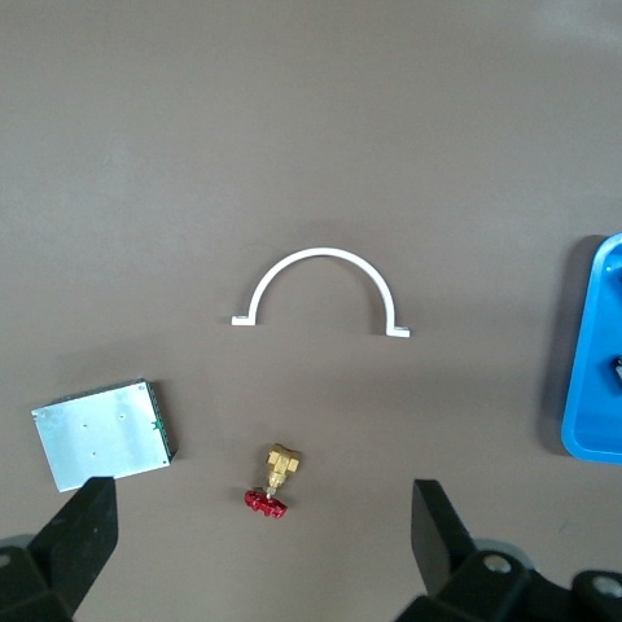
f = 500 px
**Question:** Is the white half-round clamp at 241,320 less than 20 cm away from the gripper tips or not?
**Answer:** nope

